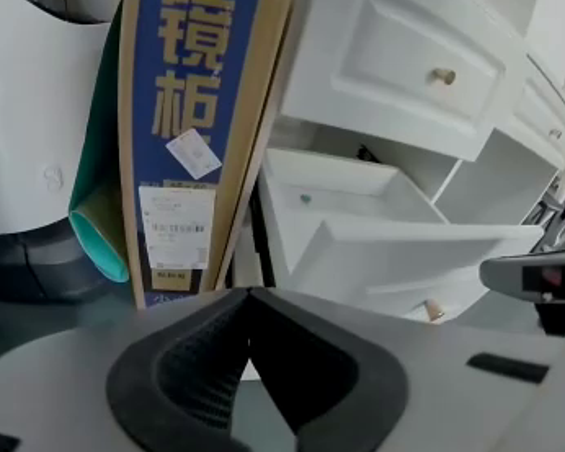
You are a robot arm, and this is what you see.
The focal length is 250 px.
Okay, how far behind point (387,289) does point (54,252) sit? Round it. Point (54,252) is farther by 0.14 m.
From where this photo was taken, how far away is point (413,279)? Round it. It's 0.22 m away.
Measure how much further back point (195,194) is relative to point (431,297). Round it. Roughly 0.04 m.
